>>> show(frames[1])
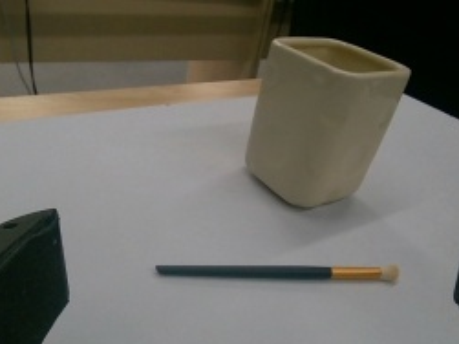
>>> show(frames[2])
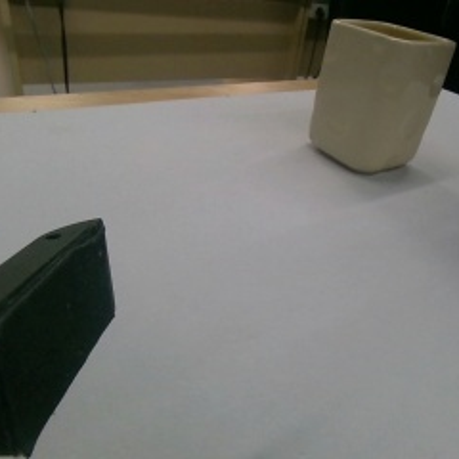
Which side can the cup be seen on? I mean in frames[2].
right

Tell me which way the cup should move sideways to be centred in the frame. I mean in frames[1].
left

